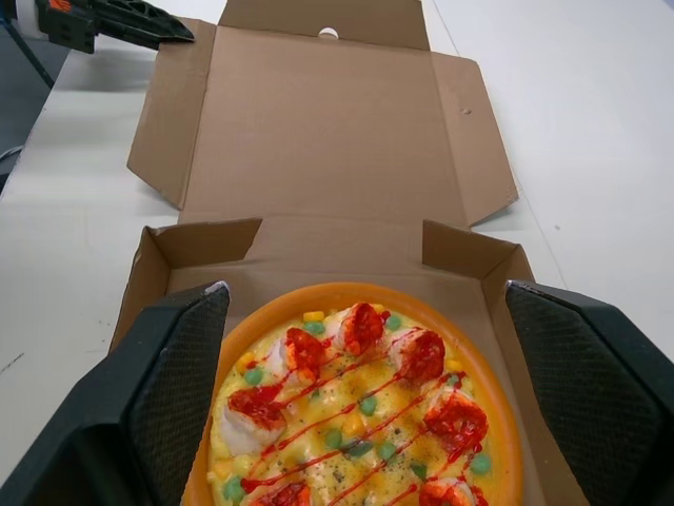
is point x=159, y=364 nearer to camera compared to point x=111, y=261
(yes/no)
yes

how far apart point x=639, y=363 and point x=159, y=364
7.5 centimeters

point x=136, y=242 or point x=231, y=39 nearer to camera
point x=136, y=242

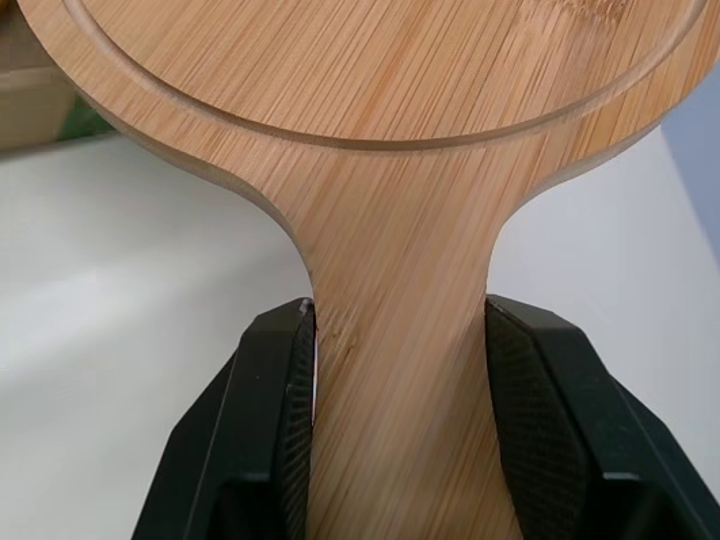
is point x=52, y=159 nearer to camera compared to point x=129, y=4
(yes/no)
no

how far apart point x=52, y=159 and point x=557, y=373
18.8 centimeters

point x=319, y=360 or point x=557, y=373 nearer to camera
point x=557, y=373

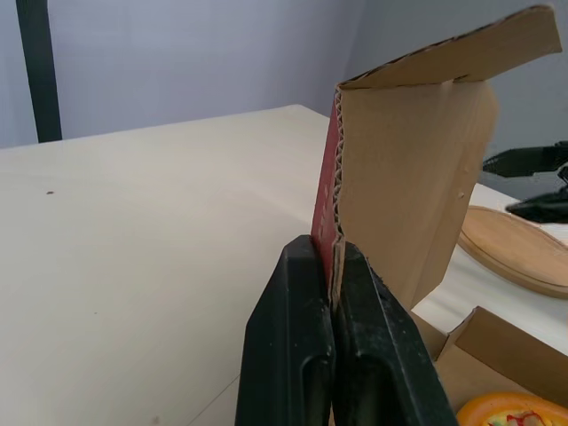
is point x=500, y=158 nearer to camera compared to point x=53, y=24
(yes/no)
yes

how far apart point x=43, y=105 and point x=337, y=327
72.3 centimeters

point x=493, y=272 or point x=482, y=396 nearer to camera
point x=482, y=396

